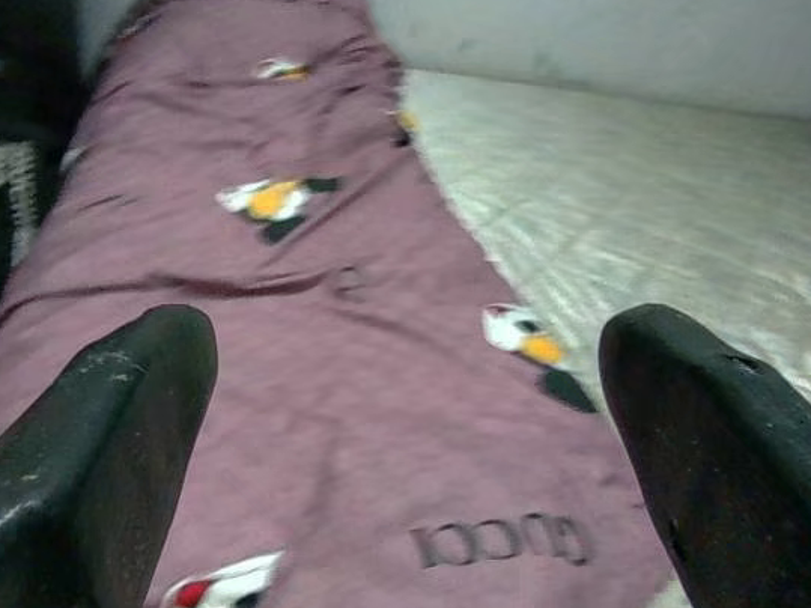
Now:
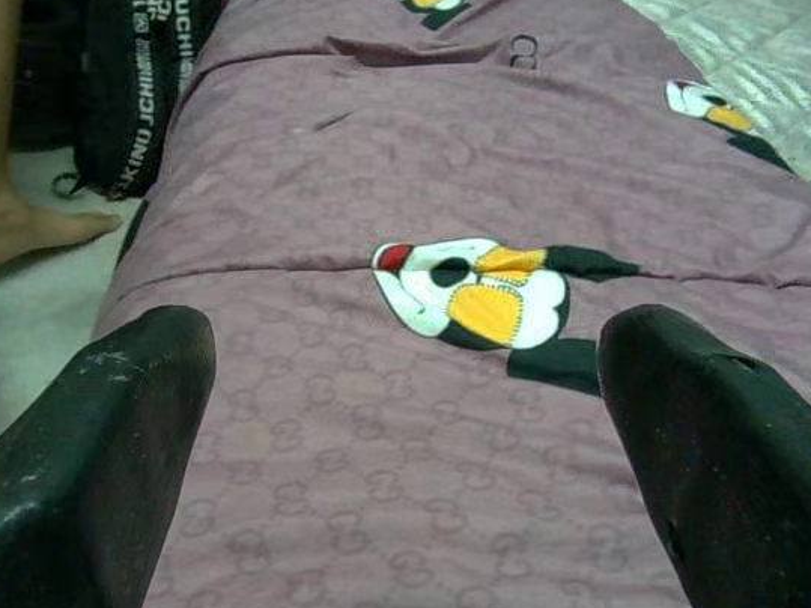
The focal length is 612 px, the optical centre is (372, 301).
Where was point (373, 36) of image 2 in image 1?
[203, 261]
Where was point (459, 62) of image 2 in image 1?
[288, 293]
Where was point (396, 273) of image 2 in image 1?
out of view
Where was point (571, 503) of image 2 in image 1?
out of view
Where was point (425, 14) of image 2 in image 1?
[260, 226]
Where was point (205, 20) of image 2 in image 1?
[43, 189]
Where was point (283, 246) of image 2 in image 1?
hidden
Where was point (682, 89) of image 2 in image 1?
[498, 316]
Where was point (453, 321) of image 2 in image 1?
out of view
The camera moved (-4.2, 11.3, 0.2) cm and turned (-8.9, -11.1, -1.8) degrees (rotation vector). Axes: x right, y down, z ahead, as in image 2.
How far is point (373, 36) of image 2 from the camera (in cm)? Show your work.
Same point in image 1: (203, 261)
Lens distortion: small
Corrected for the turn = (203, 261) rotated by (8.9, 11.1, 1.8) degrees = (326, 163)
Shift in y = 163 - 36 = 127 px
Pixels from centre = 163 - 301 = -138 px
Depth = (focal length * move down - pixels from centre * move ahead) / shift = (612 * 11.3 - (-138) * 0.2) / 127 = (6915.6 - (-27.6)) / 127 = 6943.2 / 127 = 54.7 cm
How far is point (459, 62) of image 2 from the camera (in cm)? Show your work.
Same point in image 1: (288, 293)
Lens distortion: small
Corrected for the turn = (288, 293) rotated by (8.9, 11.1, 1.8) degrees = (409, 196)
Shift in y = 196 - 62 = 134 px
Pixels from centre = 196 - 301 = -105 px
Depth = (focal length * move down - pixels from centre * move ahead) / shift = (612 * 11.3 - (-105) * 0.2) / 134 = (6915.6 - (-21)) / 134 = 6936.6 / 134 = 51.8 cm
